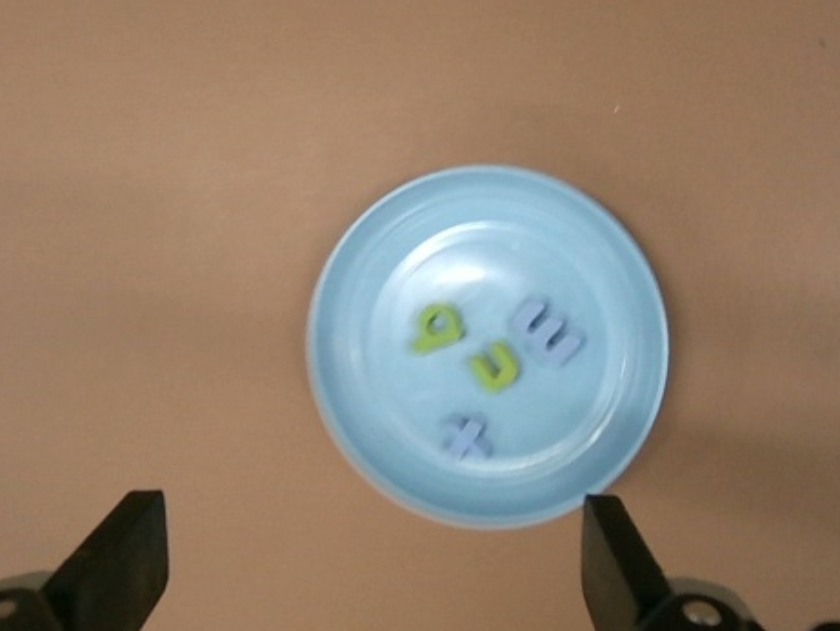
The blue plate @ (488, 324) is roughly 199 mm across.
